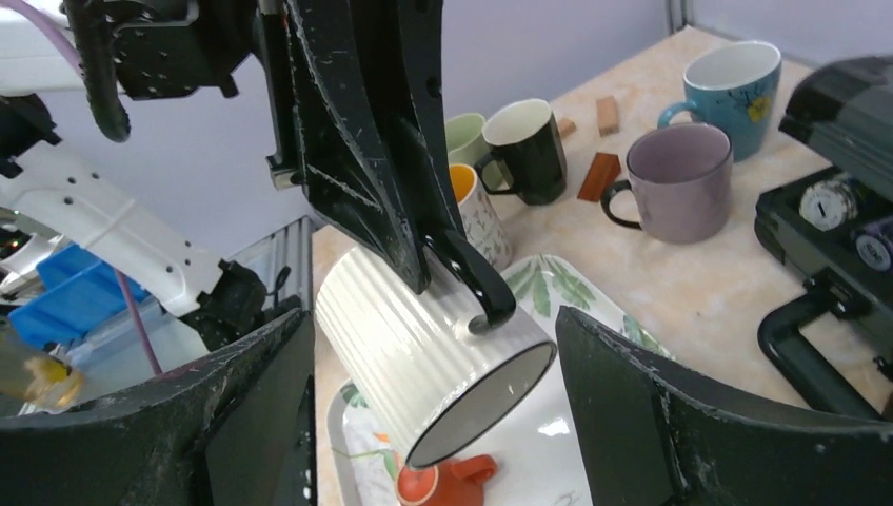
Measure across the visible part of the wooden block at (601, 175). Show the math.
Physical span ≈ 6.4 cm
Opposite edges: (591, 200), (611, 154)
Span in the image = √((611 - 591)² + (200 - 154)²) = 50 px
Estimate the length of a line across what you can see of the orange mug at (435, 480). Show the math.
Physical span ≈ 7.2 cm
Opposite edges: (397, 480), (485, 480)
Span in the image = 485 - 397 = 88 px
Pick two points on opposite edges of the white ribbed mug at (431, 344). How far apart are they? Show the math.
Physical span ≈ 11.0 cm
Opposite edges: (351, 248), (496, 422)
Span in the image = √((496 - 351)² + (422 - 248)²) = 226 px
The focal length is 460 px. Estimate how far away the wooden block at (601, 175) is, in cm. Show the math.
Depth = focal length × physical span / span in the image = 460 × 6.4 / 50 = 58.9 cm
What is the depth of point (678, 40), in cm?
70.0
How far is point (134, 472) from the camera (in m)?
0.062
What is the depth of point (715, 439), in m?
0.064
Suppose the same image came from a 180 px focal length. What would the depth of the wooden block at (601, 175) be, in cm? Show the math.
Depth = focal length × physical span / span in the image = 180 × 6.4 / 50 = 23.0 cm
